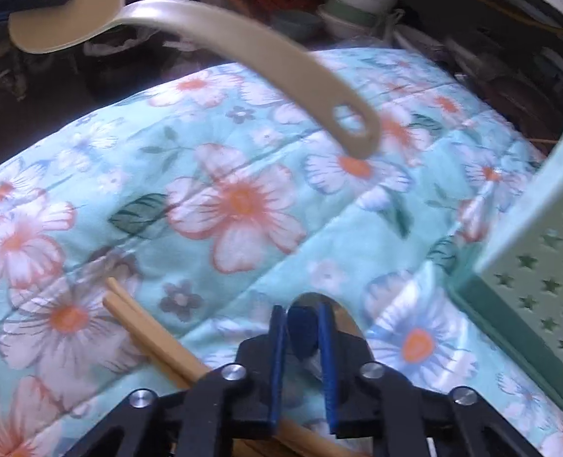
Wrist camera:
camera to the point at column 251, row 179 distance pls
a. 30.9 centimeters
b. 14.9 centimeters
b. 14.9 centimeters

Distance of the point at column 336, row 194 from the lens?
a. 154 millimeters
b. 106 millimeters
a. 154 millimeters

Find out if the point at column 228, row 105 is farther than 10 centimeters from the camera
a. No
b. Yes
b. Yes

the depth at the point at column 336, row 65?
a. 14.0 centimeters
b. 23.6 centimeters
b. 23.6 centimeters

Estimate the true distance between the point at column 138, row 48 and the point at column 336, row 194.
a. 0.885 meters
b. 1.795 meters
a. 0.885 meters

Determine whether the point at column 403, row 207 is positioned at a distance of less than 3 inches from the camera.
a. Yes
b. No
b. No

